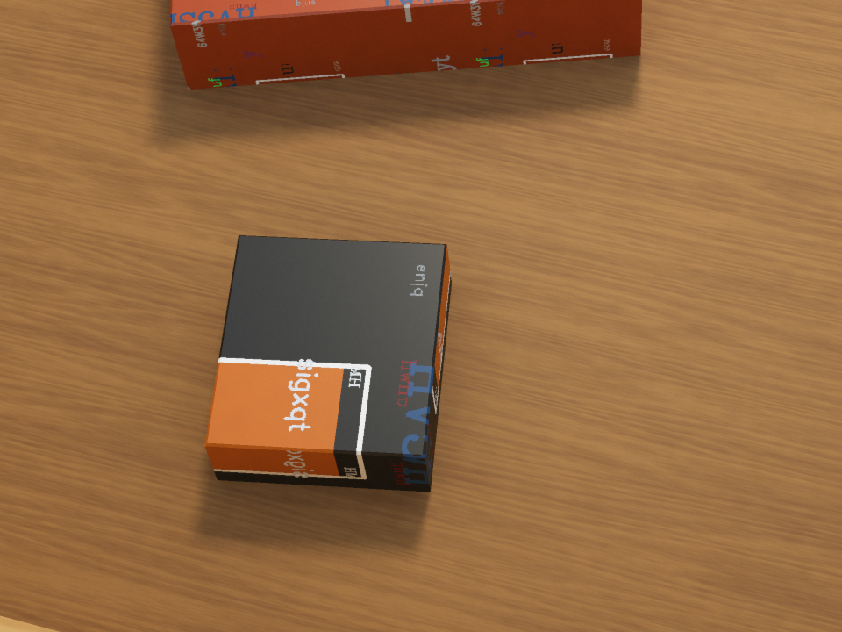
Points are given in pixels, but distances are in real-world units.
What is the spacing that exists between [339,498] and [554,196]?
138 mm

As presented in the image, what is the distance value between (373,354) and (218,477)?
6.7cm

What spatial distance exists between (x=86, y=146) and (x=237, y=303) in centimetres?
11.1

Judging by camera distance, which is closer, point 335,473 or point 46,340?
point 335,473

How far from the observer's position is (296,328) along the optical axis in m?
0.71

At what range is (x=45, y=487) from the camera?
71.9 cm

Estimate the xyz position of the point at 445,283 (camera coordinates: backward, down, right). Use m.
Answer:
(-0.726, -0.011, 0.009)

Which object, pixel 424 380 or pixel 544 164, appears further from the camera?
pixel 544 164

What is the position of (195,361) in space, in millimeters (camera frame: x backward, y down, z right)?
(-739, 16, -79)

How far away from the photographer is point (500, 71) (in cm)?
79.0

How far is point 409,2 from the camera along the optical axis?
2.486 ft

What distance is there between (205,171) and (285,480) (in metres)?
0.13

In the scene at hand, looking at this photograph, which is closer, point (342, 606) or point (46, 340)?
point (342, 606)

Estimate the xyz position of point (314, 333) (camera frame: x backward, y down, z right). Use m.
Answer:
(-0.709, 0.006, -0.036)

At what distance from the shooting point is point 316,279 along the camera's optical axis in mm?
719

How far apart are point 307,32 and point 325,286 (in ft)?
0.35

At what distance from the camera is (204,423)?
72.7 centimetres

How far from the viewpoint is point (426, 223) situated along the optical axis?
2.493ft

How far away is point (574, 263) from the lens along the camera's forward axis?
0.75 m

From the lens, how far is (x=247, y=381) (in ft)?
2.30

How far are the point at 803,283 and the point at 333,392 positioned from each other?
0.557ft
